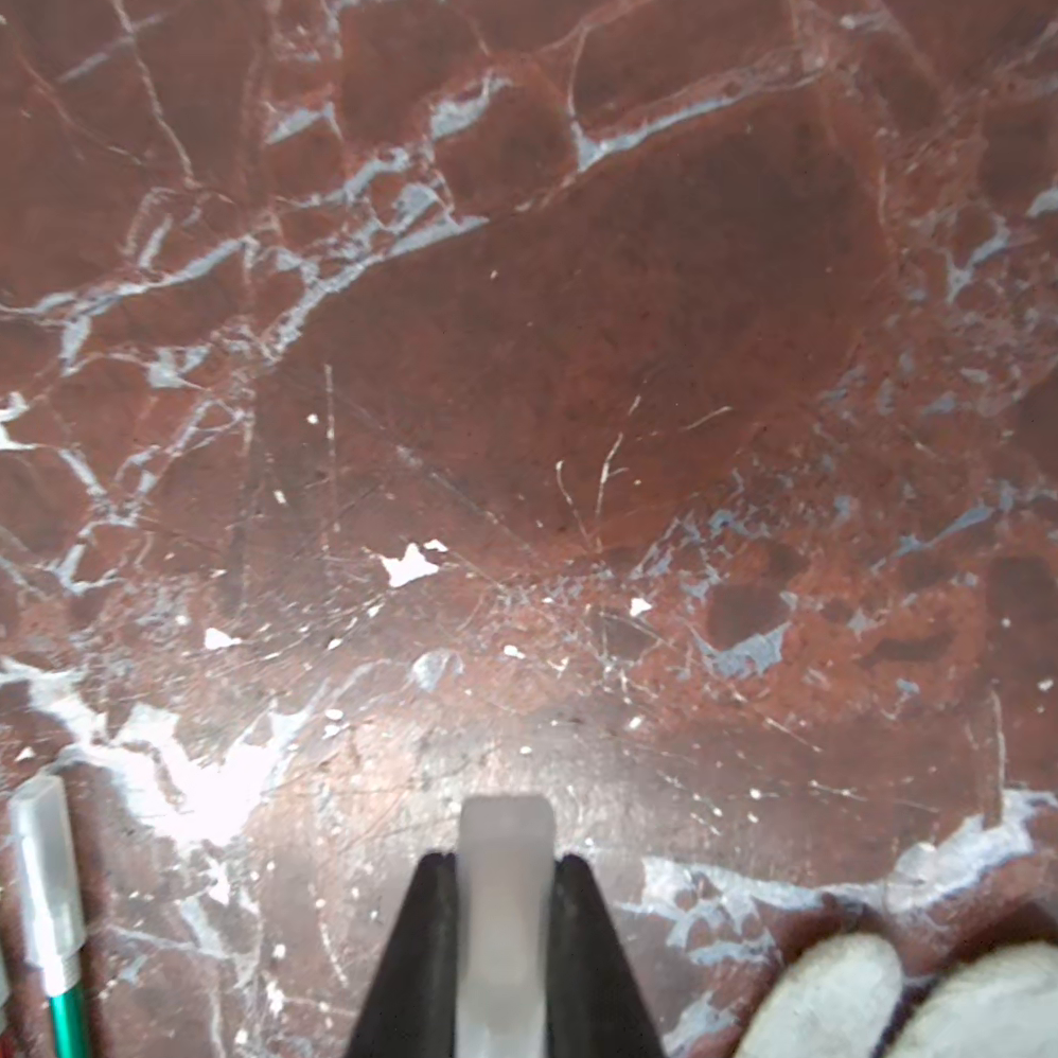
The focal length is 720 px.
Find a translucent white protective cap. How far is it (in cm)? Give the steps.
Location: (49, 884)
Edges: (36, 775), (61, 993)
Size in the image = √((61 − 36)² + (993 − 775)²) = 219 px
Physical size ≈ 5.1 cm
Distance from the camera = focal length × physical size ÷ size in the image = 720 × 5.1 ÷ 219 = 16.8 cm
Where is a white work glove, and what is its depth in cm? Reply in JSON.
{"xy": [1010, 1039], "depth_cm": 15.2}
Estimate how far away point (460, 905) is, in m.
0.084
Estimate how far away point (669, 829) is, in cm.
16.2
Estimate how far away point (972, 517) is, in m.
0.147
